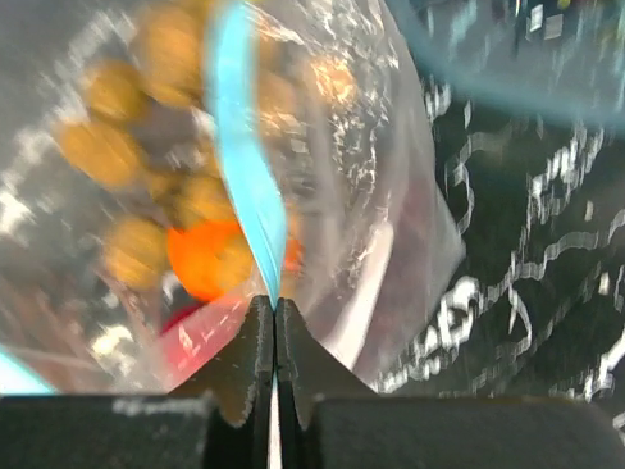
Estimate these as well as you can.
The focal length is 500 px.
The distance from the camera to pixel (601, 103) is 35.2 cm.
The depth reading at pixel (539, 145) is 34.8 cm.
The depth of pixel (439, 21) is 35.6 cm.
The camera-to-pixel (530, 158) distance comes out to 34.7 cm.
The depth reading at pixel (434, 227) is 34.1 cm.
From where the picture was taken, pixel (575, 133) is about 35.0 cm away.
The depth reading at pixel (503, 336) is 33.5 cm.
